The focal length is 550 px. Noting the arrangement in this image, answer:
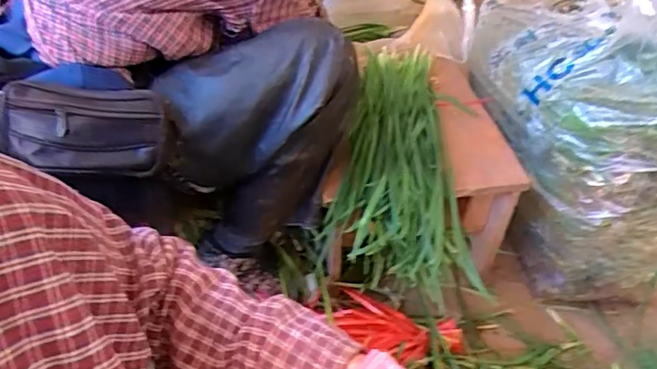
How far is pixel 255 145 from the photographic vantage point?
687 millimetres

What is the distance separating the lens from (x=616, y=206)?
829 mm

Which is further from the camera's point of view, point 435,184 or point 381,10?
point 381,10

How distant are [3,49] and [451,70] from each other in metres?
0.75

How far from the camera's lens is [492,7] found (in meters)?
1.07

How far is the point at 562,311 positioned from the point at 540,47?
18.50 inches

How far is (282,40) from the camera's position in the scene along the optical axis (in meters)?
0.66

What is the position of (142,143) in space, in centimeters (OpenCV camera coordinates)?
(-21.0, -4.7, 62.0)

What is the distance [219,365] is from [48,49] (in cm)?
43.6

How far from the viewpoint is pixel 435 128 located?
0.89 metres

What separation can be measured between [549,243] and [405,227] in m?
0.34

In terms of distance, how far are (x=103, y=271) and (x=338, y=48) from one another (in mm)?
442

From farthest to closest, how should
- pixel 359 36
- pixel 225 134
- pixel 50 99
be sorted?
pixel 359 36 → pixel 225 134 → pixel 50 99

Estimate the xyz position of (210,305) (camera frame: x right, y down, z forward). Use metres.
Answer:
(-0.088, 0.091, 0.411)

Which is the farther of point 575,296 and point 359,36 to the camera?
point 359,36

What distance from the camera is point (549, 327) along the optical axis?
3.177 feet

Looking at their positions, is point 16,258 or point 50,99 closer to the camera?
point 16,258

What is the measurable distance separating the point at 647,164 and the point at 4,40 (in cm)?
85.8

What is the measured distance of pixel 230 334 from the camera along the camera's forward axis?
0.40m

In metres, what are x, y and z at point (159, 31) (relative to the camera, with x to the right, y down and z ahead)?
(-0.196, -0.178, 0.637)

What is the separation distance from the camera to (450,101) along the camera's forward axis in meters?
0.97

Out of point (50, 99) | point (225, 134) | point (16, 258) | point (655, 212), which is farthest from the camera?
point (655, 212)

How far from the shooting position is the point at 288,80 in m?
0.67
